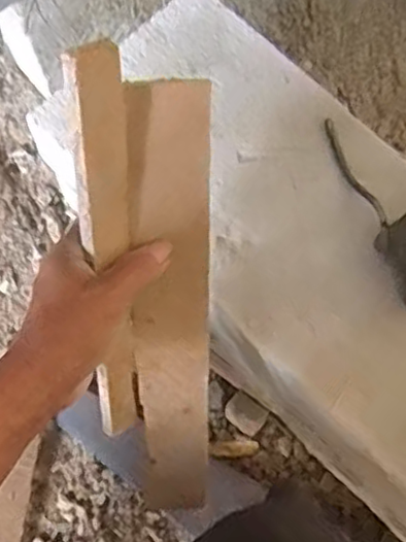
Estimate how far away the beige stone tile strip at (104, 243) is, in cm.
42.1
